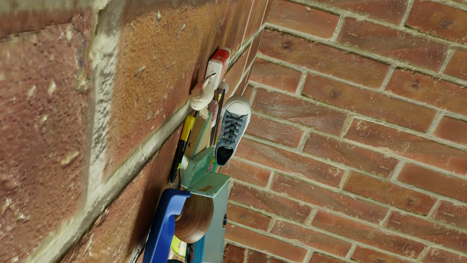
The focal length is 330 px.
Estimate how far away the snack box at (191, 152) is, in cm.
89.1
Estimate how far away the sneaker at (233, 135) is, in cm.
99.6
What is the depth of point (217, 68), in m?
0.827
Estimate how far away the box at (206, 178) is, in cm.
81.8
